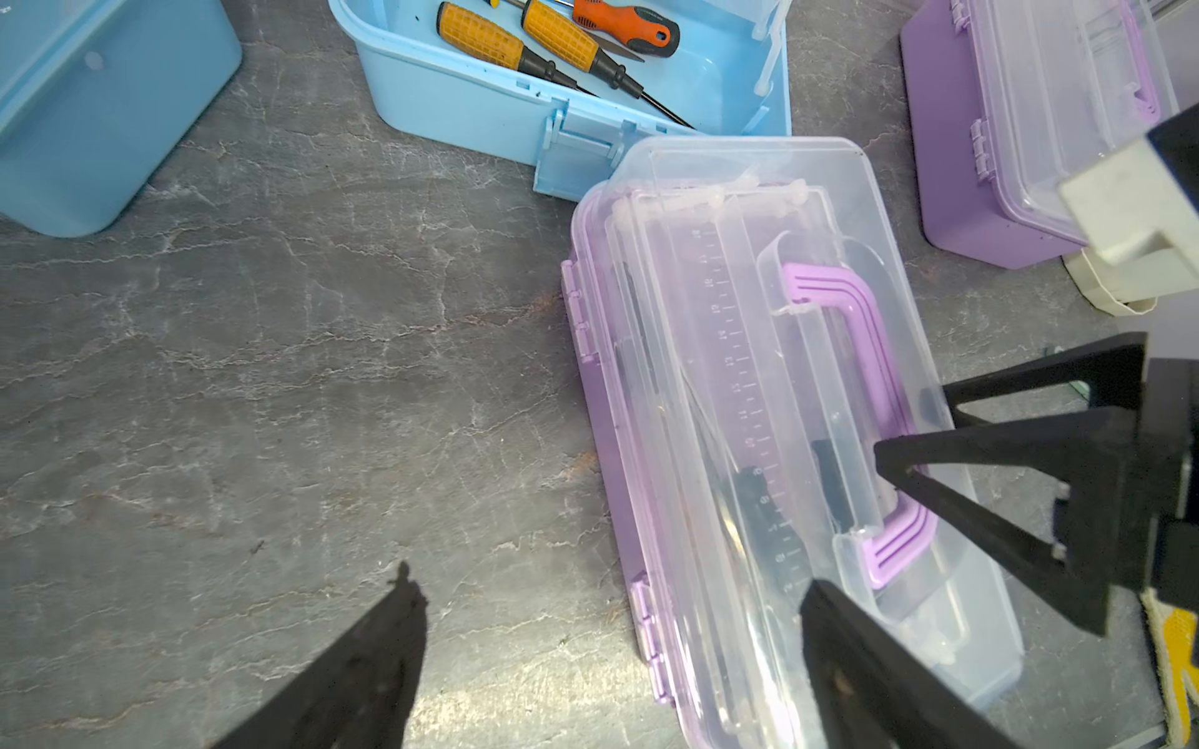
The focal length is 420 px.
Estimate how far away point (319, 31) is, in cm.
26.7
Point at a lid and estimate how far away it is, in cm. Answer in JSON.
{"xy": [751, 318], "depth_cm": 17.1}
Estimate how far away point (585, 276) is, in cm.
18.3
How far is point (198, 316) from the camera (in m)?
0.219
